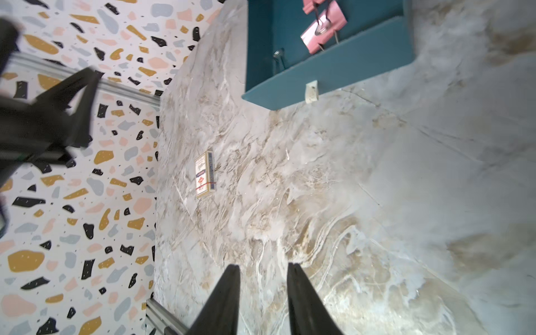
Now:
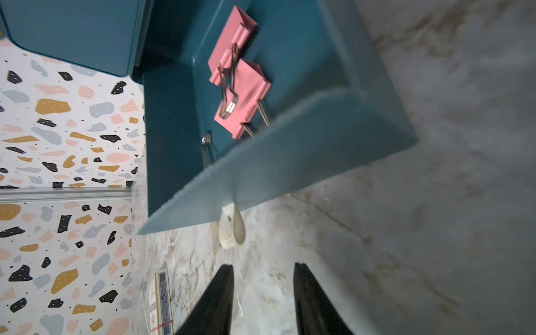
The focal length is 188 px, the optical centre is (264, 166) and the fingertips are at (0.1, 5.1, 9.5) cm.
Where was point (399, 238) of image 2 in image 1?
[392, 102]
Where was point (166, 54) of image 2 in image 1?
out of view
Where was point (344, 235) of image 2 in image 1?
[367, 105]
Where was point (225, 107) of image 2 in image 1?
[319, 29]
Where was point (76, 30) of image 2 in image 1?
out of view
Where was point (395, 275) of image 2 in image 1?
[386, 117]
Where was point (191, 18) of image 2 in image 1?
out of view
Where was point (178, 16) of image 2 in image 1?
out of view
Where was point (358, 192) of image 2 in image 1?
[380, 84]
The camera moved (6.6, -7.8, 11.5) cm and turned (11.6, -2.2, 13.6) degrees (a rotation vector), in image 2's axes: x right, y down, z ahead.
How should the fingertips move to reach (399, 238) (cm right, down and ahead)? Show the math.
Same point in image 1: (392, 102)
Lens distortion: small, but non-square pixels can throw off triangulation
Depth by eye ≈ 7.6 cm
Right of the camera ≈ 5.5 cm
Down from the camera ≈ 2.7 cm
Offset = (right, down, depth) - fingertips = (5.5, 2.7, 7.6) - (0.1, 5.1, 9.5) = (5.4, -2.4, -1.9) cm
Between the fingers? no
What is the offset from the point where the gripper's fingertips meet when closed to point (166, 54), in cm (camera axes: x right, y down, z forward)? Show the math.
Same point in image 1: out of view, so can't triangulate
Depth by eye ≈ 21.6 cm
Right of the camera ≈ -11.3 cm
Down from the camera ≈ -12.1 cm
Offset = (right, down, depth) - fingertips = (-11.3, -12.1, 21.6) - (0.1, 5.1, 9.5) = (-11.4, -17.2, 12.1) cm
Between the fingers? no
